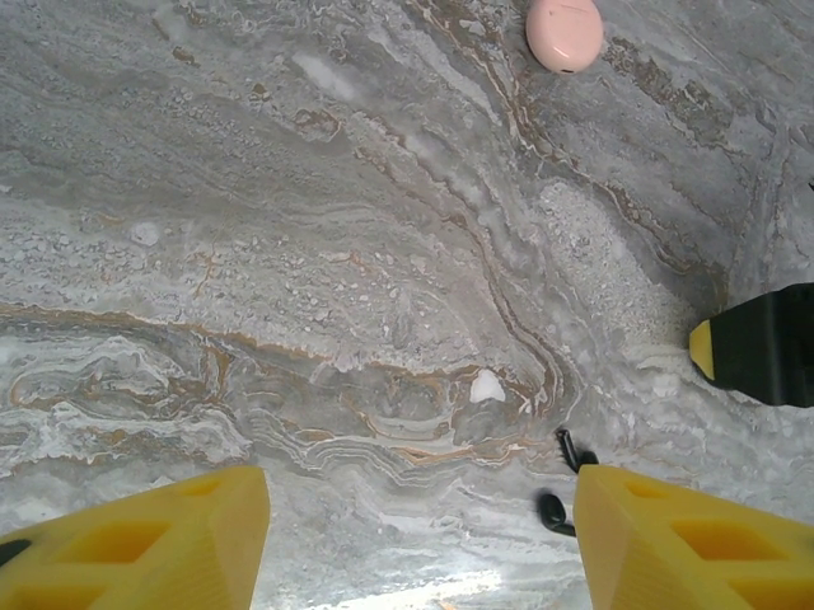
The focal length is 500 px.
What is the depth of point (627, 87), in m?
0.327
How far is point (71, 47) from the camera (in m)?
0.205
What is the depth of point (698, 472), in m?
0.325
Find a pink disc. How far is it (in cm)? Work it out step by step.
Location: (565, 31)
Endpoints: (525, 36), (603, 36)
Size in the image = 603 - 525 = 78 px
True size ≈ 4.8 cm
Distance from the camera = focal length × true size / size in the image = 500 × 4.8 / 78 = 30.8 cm
